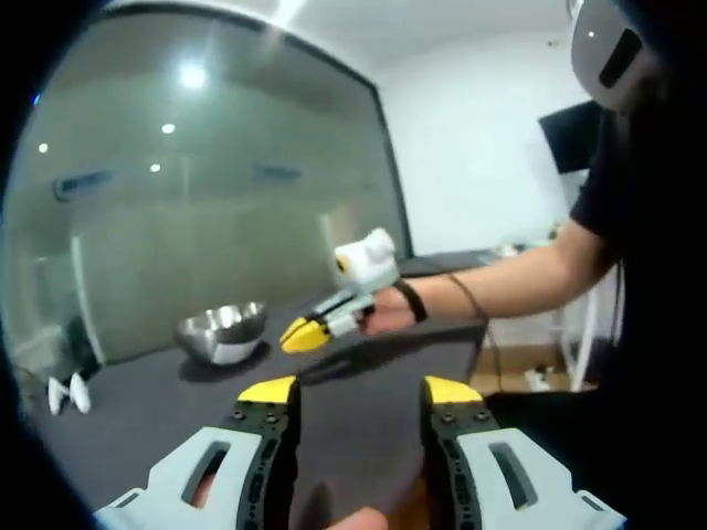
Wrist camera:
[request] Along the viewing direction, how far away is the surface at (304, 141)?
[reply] about 39.1 in
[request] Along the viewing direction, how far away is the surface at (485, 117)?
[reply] about 46.5 in
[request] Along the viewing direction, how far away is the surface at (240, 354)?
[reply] about 13.4 in
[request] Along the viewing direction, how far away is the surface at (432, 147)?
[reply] about 57.0 in
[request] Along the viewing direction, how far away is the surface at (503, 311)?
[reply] about 11.9 in
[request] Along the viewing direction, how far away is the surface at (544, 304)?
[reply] about 10.5 in
